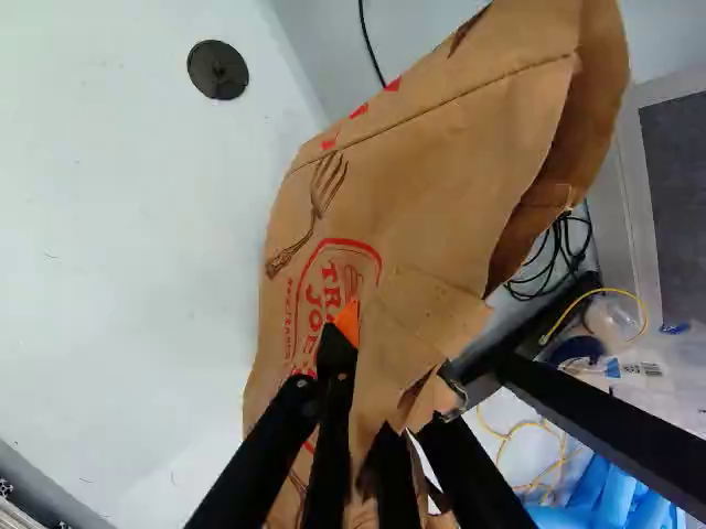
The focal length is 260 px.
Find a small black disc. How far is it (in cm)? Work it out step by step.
Position in the image: (216, 66)
Edges: (198, 89), (237, 51)
Apparent size = sqrt((237 - 198)^2 + (89 - 51)^2) = 54 px
Physical size: about 7.3 cm
Depth = focal length * physical size / apparent size = 260 * 7.3 / 54 = 35.1 cm
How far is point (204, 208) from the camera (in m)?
0.36
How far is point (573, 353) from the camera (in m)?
0.64
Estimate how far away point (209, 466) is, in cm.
41.9
